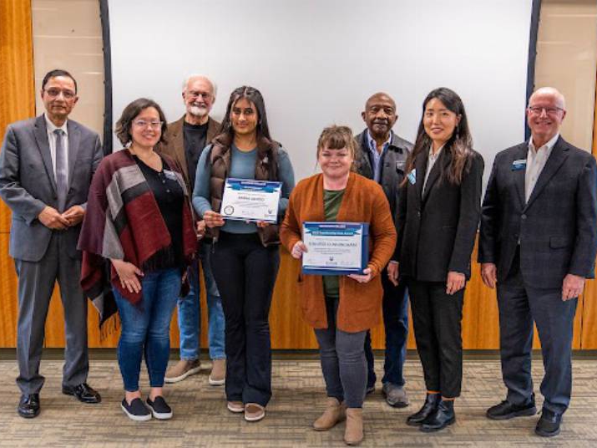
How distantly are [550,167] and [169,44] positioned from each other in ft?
7.93

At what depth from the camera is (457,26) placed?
12.1ft

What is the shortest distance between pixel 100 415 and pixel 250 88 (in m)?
1.85

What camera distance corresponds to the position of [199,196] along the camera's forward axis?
2.89 meters

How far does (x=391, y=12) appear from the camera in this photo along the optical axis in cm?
370

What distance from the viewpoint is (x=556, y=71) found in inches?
149

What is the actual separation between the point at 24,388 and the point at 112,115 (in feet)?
5.72

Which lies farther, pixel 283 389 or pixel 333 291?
pixel 283 389

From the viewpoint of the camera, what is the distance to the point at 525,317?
2.92 metres

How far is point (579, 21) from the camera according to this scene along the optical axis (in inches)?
148

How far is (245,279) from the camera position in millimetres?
2867

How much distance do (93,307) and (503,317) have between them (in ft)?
8.42

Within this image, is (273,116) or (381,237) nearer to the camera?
(381,237)

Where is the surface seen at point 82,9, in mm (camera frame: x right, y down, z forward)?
(-1389, -1376, 3708)

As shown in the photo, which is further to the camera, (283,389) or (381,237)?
(283,389)

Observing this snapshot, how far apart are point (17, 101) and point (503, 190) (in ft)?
9.91

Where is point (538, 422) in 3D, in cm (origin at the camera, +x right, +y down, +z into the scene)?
(119, 98, 284)

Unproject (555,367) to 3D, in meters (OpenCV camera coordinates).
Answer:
(1.24, 0.69, 2.78)

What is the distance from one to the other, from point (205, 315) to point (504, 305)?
196 cm

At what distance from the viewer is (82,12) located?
12.2 ft

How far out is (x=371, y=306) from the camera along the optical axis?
2.57 metres
